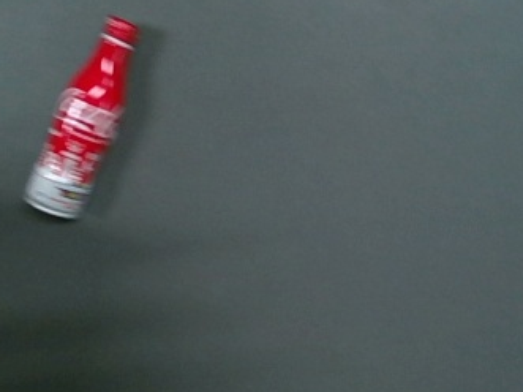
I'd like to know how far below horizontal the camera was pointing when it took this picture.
81 deg

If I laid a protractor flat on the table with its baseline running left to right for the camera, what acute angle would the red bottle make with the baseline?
66 deg

